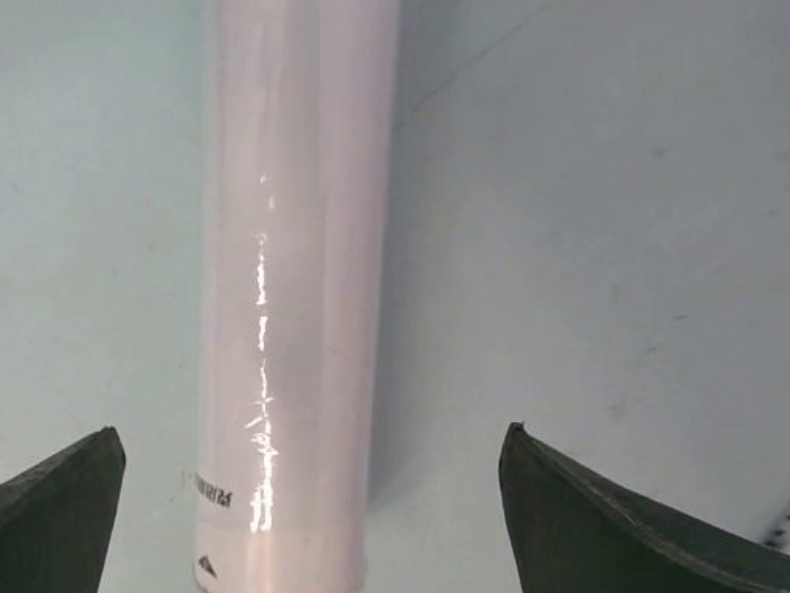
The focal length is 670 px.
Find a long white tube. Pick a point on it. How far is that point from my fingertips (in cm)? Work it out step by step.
Where the fingertips would meet: at (308, 446), depth: about 14.9 cm
Long white tube: at (297, 308), depth: about 21.4 cm
Forward = object depth - fingertip depth = 21.4 - 14.9 = 6.5 cm
Right of the fingertips: about -0.4 cm
Down from the fingertips: about -3.7 cm
Total distance = sqrt(forward^2 + right^2 + down^2) = sqrt(6.5^2 + (-0.4)^2 + (-3.7)^2) = 7.5 cm
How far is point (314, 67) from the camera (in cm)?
19.9
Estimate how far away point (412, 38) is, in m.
0.257
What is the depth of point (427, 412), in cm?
29.4
